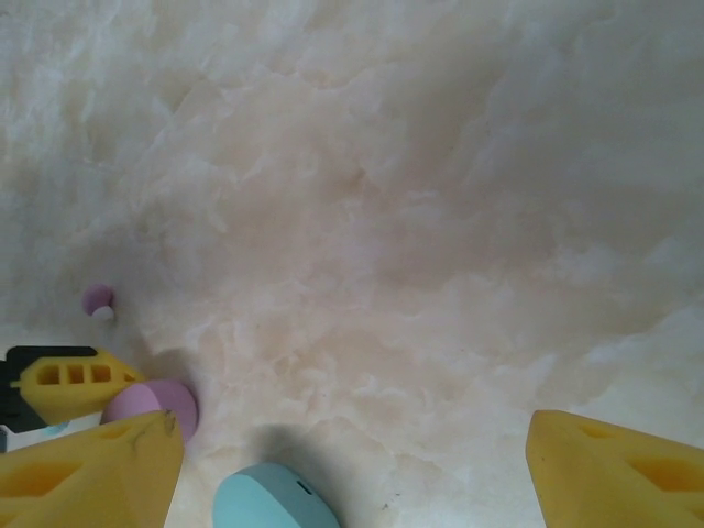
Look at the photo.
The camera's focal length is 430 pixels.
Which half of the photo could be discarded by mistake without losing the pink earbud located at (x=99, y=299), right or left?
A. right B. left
A.
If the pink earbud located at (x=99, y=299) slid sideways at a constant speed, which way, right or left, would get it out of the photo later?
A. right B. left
A.
